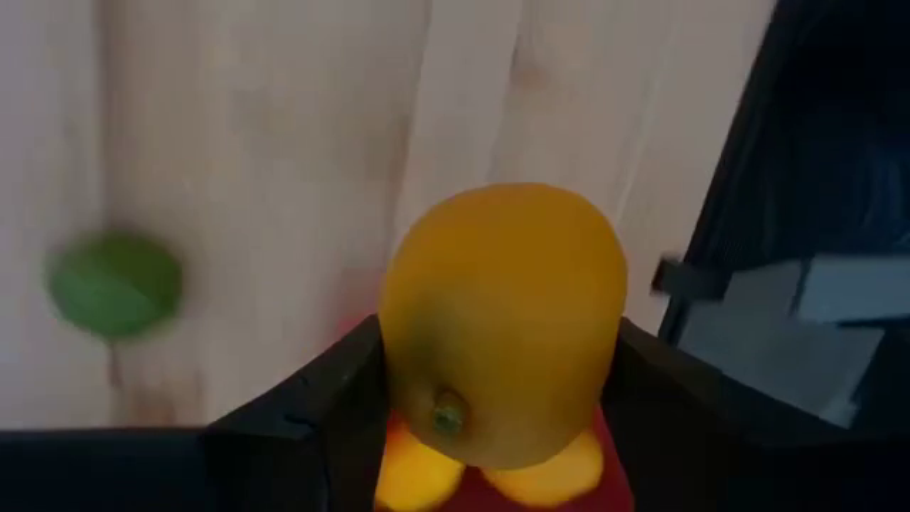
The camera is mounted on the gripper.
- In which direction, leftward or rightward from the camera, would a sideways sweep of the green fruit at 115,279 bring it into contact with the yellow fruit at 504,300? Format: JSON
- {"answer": "rightward"}
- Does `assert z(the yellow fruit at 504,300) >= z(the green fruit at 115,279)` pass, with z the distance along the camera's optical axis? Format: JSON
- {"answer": "no"}
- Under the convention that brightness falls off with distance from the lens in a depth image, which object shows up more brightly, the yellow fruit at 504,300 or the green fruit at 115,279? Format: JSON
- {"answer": "the yellow fruit"}
